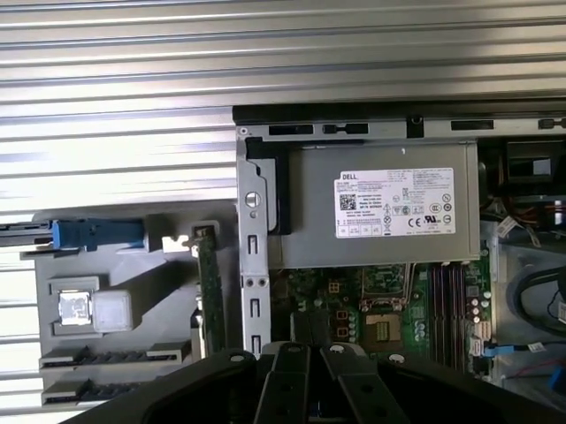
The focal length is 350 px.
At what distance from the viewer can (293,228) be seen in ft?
0.73

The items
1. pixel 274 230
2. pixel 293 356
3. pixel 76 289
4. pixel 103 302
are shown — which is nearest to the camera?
pixel 293 356

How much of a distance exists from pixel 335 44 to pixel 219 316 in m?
0.31

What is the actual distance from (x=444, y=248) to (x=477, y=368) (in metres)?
0.23

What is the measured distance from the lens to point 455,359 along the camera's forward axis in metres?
0.37

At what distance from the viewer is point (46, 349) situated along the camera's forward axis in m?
0.37

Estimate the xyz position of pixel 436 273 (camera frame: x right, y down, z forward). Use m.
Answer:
(0.159, 0.060, 0.362)

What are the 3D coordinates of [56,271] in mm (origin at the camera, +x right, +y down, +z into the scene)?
(-243, 59, 369)

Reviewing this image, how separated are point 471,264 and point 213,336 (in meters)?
0.28

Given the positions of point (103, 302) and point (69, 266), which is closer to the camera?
point (103, 302)

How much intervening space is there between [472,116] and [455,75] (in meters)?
0.20

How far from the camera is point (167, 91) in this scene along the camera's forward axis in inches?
14.85

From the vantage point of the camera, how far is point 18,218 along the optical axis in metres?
0.38

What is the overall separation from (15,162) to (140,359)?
25.2cm

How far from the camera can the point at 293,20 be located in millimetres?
377

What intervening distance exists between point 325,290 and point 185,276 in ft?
0.49

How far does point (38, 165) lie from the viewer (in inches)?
14.84

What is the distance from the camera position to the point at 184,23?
0.38 meters

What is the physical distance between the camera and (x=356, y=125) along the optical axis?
21.3cm

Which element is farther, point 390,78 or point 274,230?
point 390,78

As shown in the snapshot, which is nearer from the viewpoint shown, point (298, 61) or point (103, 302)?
point (103, 302)

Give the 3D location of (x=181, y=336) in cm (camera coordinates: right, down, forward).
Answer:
(-10.9, 12.9, 37.2)

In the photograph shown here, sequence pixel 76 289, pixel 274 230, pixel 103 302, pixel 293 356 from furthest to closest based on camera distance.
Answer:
pixel 76 289
pixel 103 302
pixel 274 230
pixel 293 356
